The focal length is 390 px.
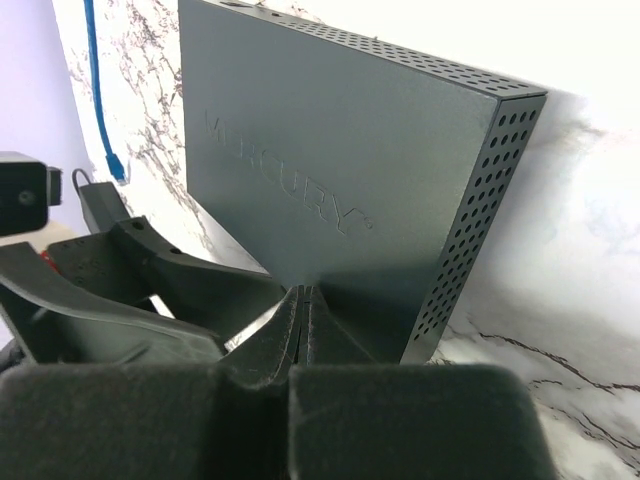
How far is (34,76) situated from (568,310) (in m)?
0.620

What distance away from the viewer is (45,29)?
47.6cm

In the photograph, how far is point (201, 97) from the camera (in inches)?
7.03

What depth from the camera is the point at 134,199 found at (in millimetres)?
415

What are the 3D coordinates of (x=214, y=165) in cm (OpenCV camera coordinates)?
(-5.2, -3.7, 18.8)

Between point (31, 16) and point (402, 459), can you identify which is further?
point (31, 16)

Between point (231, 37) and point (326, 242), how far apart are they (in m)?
0.085

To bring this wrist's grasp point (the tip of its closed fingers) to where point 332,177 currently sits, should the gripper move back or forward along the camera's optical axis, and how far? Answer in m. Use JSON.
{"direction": "back", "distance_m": 0.024}

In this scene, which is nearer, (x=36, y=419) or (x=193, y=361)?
(x=36, y=419)

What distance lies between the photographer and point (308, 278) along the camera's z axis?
0.503ft

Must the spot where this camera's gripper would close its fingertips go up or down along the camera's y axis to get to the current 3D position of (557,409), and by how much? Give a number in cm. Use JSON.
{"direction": "down", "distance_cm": 3.1}

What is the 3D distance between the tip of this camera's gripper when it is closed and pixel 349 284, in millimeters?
22

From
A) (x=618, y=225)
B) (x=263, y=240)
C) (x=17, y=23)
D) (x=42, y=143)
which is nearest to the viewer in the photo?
(x=618, y=225)

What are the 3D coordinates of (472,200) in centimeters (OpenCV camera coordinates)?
(3.7, -1.0, 9.6)

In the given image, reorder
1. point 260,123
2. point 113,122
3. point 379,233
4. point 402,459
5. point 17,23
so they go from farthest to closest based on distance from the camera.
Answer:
point 17,23 → point 113,122 → point 260,123 → point 379,233 → point 402,459

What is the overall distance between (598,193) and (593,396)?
0.186 feet

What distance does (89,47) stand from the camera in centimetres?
37.4

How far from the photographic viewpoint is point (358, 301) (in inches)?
5.23

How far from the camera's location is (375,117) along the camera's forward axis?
0.105m

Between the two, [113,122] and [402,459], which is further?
[113,122]

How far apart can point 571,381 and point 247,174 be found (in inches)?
5.33

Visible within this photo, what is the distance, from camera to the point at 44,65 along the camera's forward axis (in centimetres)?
49.1

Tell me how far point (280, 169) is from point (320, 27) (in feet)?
0.166

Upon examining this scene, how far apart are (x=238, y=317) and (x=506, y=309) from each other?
5.46 inches

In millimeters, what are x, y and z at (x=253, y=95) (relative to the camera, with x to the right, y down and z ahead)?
(-26, -55, 146)

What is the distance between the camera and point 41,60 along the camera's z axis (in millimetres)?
487

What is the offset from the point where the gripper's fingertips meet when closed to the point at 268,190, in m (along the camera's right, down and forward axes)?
(-0.016, -0.040, 0.008)
